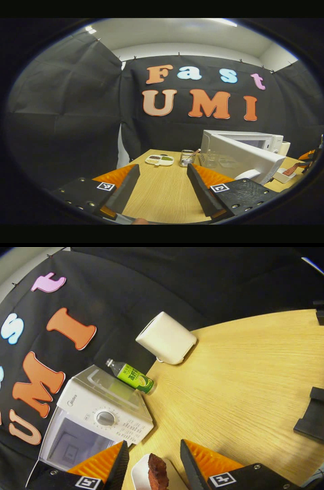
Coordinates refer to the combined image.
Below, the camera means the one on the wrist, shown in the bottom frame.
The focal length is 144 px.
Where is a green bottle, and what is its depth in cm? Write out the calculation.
Pixel: (131, 377)
Endpoints: (106, 360), (151, 389)
Span in pixels = √((151 - 106)² + (389 - 360)²) = 54 px
Real span ≈ 18.6 cm
Depth = focal length × real span / span in pixels = 144 × 18.6 / 54 = 49.6 cm
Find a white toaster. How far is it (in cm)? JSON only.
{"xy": [167, 336], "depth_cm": 38.7}
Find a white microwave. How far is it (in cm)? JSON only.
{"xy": [104, 410], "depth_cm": 28.8}
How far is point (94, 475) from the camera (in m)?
0.074
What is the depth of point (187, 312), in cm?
75.6
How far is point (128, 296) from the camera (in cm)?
67.5
